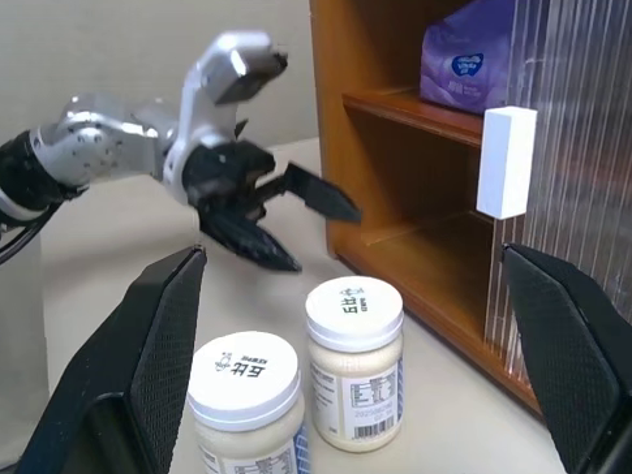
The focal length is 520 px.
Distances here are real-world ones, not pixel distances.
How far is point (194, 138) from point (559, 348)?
29.5cm

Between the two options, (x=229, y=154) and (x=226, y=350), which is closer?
(x=226, y=350)

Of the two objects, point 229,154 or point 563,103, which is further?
point 229,154

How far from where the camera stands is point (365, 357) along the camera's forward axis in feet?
0.909

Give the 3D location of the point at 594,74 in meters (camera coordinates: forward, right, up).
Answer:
(0.226, 0.123, 0.072)

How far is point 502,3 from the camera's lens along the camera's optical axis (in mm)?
337

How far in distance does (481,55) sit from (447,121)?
49 millimetres

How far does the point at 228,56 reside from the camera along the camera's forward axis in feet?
0.979

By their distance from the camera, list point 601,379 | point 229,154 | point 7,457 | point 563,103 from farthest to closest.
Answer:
point 7,457 > point 229,154 > point 563,103 > point 601,379

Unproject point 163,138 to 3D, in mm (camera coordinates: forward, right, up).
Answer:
(361, -107, 69)

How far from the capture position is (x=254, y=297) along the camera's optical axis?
0.458 meters

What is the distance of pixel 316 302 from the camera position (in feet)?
0.958

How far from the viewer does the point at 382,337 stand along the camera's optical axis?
0.904 ft

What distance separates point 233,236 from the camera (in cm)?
31.5

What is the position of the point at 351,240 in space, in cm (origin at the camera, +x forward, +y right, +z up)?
(48.6, 3.3, -0.3)

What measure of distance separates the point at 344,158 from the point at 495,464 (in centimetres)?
26.9

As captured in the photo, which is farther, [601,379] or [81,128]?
[81,128]

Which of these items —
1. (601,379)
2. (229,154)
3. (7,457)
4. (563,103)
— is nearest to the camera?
(601,379)

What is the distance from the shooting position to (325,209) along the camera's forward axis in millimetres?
353

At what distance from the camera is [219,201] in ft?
1.111

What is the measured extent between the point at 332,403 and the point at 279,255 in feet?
0.293

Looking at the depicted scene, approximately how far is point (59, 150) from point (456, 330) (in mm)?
315

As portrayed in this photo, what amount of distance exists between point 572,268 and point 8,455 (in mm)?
1408
